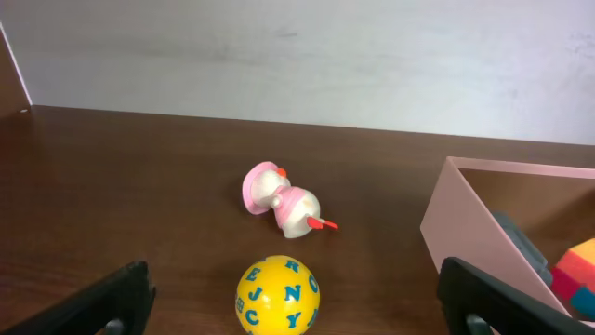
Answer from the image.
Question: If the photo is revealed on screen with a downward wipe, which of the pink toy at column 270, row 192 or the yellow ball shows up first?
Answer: The pink toy

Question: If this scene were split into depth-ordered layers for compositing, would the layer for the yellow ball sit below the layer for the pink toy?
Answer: No

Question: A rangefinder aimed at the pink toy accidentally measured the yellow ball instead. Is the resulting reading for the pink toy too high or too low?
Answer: Too low

